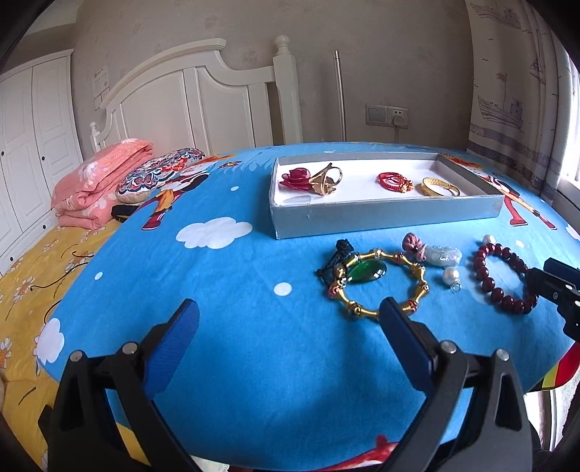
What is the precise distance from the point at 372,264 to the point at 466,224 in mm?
147

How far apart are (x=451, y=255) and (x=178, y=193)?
1.284 ft

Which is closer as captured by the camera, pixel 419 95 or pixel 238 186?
pixel 238 186

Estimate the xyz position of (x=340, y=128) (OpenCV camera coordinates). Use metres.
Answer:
(0.191, -0.410, 0.742)

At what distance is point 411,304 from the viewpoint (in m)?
0.123

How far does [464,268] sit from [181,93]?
1.171m

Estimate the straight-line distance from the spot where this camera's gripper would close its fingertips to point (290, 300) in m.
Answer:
0.017

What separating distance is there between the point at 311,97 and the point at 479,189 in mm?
749

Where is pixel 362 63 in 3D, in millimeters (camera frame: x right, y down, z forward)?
(281, -670, 627)

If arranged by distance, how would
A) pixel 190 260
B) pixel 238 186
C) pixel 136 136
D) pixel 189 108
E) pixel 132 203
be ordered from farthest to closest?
pixel 136 136 > pixel 189 108 > pixel 132 203 > pixel 238 186 > pixel 190 260

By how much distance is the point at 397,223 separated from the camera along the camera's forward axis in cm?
19.8

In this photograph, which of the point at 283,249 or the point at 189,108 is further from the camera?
the point at 189,108

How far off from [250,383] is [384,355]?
75 millimetres

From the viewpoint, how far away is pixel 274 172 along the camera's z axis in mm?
275

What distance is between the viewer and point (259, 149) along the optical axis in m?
0.494

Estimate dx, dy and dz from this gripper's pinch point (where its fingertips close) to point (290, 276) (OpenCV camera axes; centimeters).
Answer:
(0.1, -0.7, 3.5)

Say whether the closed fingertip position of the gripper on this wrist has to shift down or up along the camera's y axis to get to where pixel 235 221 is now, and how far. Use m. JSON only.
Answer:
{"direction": "up", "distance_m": 0.055}

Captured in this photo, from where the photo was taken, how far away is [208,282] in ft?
0.551

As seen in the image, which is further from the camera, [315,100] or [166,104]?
[166,104]

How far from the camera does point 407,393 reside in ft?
0.270

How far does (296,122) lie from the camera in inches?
30.72

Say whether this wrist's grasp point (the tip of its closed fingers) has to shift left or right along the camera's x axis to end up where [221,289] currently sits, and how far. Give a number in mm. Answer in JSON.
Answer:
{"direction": "left", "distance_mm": 51}

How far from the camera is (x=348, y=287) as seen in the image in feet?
0.493

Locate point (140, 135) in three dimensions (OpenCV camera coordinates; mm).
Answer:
(-853, -592, 977)

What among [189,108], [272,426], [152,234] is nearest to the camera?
[272,426]

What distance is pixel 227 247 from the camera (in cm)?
20.4

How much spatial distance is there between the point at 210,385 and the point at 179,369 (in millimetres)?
23
